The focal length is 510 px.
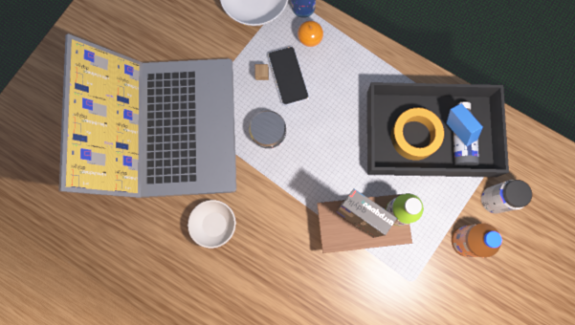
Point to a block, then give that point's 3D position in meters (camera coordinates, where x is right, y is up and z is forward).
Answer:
(261, 72), at (-0.060, 0.212, 1.181)

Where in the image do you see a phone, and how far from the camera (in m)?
(288, 75), 1.201 m

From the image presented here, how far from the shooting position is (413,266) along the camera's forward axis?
1.124 meters

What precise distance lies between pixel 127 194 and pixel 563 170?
3.257 ft

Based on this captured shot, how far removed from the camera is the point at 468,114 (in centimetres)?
106.4

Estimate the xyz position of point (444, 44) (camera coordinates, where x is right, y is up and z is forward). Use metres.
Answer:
(0.619, 0.466, 1.948)

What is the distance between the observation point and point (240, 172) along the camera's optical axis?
46.14 inches

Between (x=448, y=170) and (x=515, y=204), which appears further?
(x=448, y=170)

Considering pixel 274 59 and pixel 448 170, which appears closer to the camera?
pixel 448 170

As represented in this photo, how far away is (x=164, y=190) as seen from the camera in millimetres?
1157

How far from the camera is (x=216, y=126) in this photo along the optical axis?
3.871ft

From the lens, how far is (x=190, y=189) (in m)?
1.156

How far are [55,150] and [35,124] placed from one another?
0.079 m

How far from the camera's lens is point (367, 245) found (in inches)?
42.25

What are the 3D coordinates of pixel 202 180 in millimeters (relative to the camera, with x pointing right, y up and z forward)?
(-192, -39, 1159)

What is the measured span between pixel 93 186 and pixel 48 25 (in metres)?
1.241

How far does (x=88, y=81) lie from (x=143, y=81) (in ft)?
0.500

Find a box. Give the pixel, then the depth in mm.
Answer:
[464, 124], 1055 mm

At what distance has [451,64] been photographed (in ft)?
6.340
